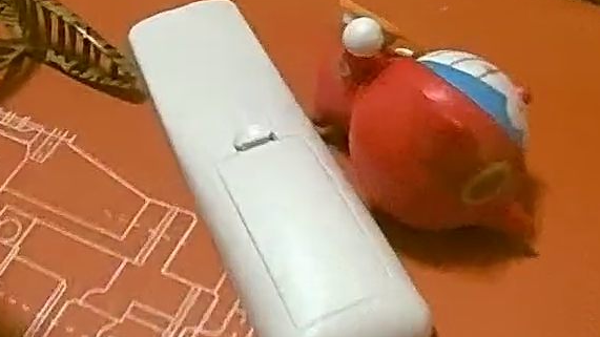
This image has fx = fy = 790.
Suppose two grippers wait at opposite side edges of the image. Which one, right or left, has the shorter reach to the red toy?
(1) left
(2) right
2

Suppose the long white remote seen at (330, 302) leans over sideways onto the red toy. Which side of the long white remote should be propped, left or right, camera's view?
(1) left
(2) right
2

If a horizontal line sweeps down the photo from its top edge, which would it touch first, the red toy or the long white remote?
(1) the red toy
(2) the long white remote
1

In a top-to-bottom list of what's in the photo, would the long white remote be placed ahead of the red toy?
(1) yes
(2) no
2

